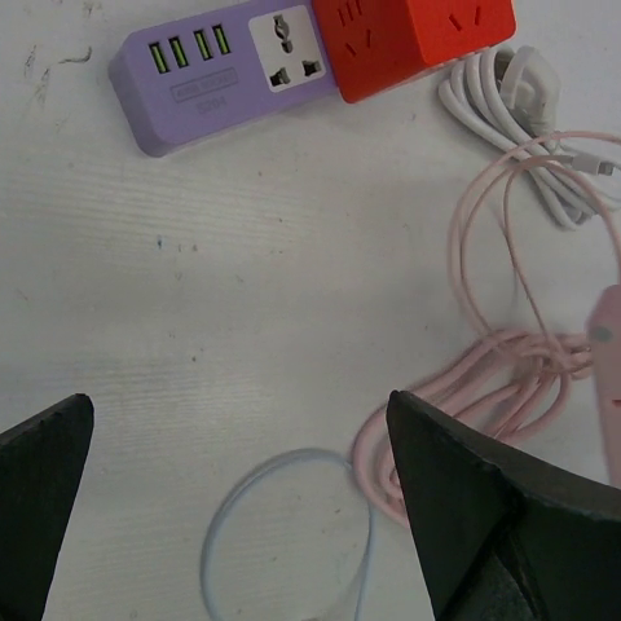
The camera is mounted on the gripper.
If the purple power strip at (180, 97) is to end up where the red-orange plug at (382, 42) is now, must it go right or left in the camera view?
(A) left (B) right

B

Which side of the purple power strip at (180, 97) is the inner side, facing the red-orange plug at (382, 42), in the image, right or left?
(A) right (B) left

A

